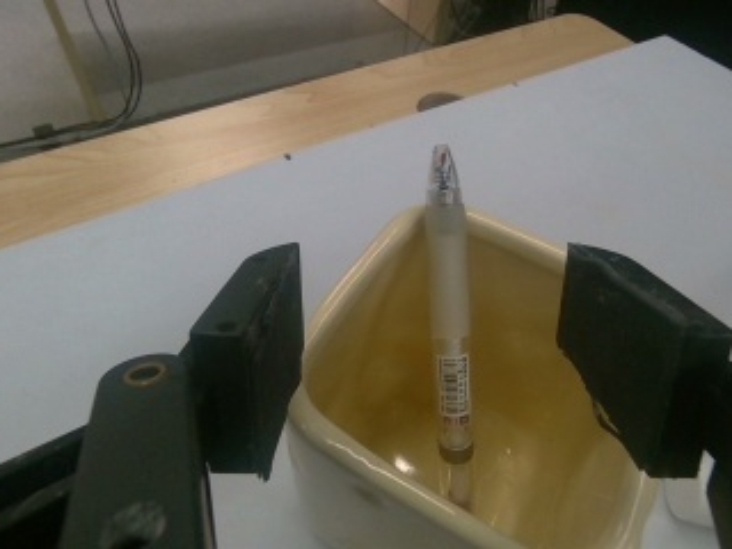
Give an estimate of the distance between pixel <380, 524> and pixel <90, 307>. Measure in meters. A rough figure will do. approx 0.20 meters
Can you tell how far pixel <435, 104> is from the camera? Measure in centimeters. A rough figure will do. Roughly 41 centimeters.
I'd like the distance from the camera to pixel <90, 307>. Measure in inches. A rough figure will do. Roughly 10 inches from the viewpoint.
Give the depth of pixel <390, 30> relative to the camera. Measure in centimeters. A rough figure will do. 185 centimeters, roughly.
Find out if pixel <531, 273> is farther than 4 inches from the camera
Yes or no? Yes.
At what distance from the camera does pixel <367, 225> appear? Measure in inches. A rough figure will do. Depth: 11 inches.
